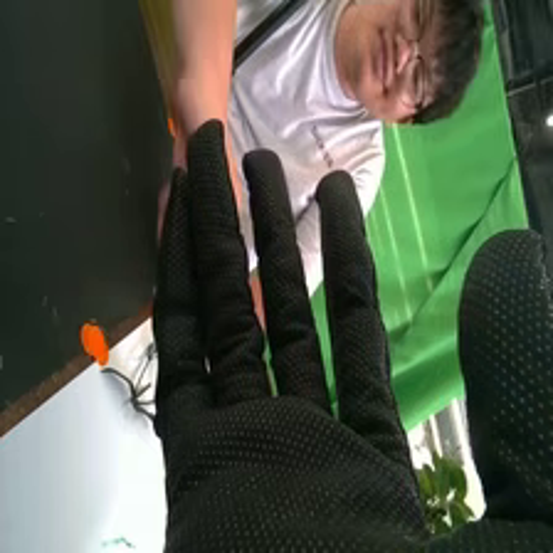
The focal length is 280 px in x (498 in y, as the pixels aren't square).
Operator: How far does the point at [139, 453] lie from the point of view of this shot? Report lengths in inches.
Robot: I'd say 8.6 in.
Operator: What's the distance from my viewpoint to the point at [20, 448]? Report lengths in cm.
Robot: That's 14.8 cm.
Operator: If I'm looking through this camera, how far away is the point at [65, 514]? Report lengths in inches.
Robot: The depth is 6.3 in.
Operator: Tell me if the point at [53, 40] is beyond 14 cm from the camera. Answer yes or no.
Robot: Yes.
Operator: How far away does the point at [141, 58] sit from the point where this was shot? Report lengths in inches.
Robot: Maybe 14.0 in.
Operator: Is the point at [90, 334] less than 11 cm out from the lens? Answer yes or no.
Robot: No.
